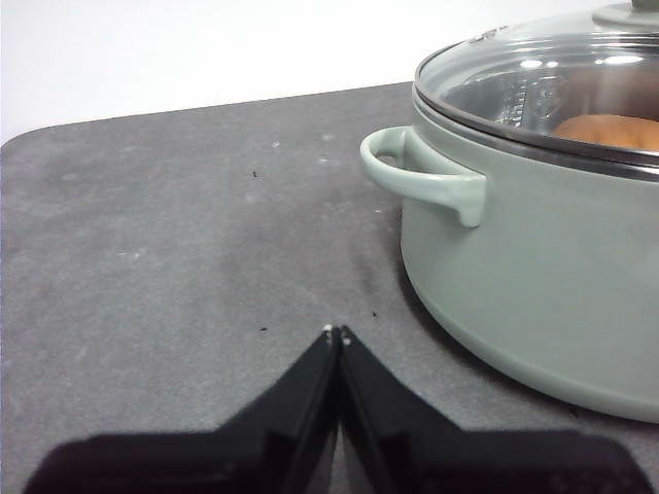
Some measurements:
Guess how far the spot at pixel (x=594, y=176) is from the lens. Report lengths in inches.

From where the picture was taken, the spot at pixel (x=594, y=176) is about 6.4in away.

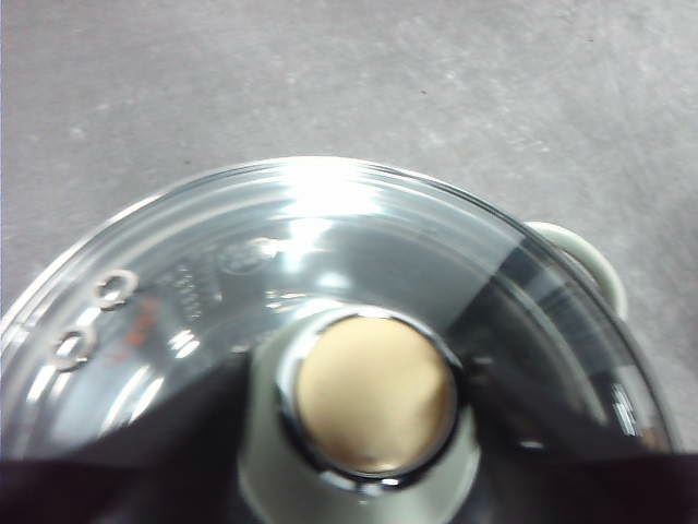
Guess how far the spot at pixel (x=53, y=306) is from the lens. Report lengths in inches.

From where the picture was taken, the spot at pixel (x=53, y=306) is about 7.2in away.

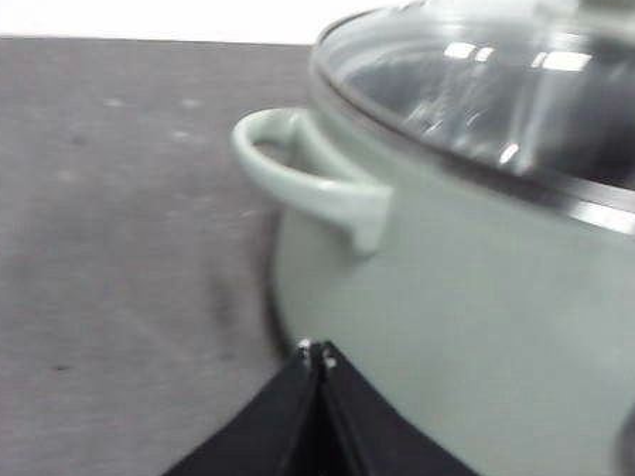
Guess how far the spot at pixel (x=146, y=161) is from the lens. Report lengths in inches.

From where the picture was taken, the spot at pixel (x=146, y=161) is about 18.3in away.

